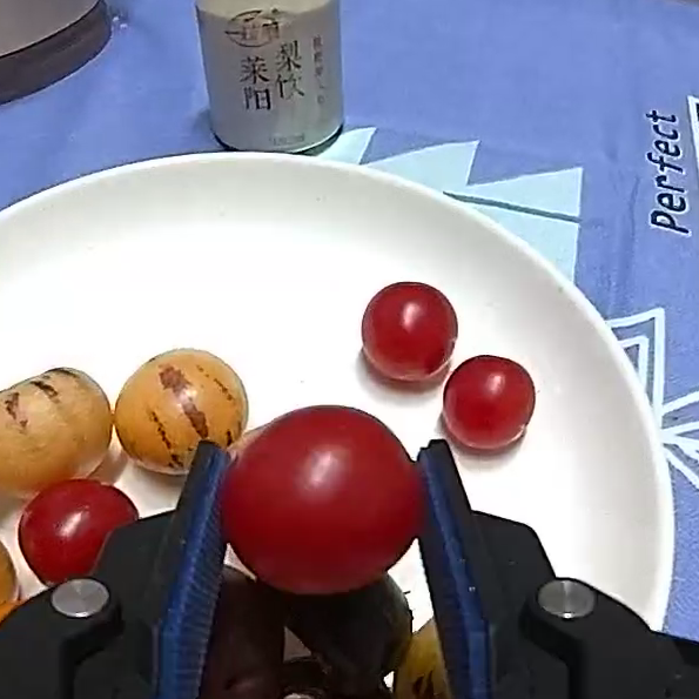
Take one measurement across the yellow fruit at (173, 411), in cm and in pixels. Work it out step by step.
Physical span ≈ 3.7 cm
Opposite edges: (120, 440), (238, 377)
Span in the image = sqrt((238 - 120)^2 + (440 - 377)^2) = 134 px
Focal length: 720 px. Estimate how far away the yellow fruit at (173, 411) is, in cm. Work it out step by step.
Distance = focal length * physical span / span in the image = 720 * 3.7 / 134 = 19.9 cm
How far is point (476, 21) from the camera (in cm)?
43.4
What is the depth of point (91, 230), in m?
0.26
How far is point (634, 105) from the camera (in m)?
0.36
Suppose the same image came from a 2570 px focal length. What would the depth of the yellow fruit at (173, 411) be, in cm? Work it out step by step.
Distance = focal length * physical span / span in the image = 2570 * 3.7 / 134 = 71.0 cm
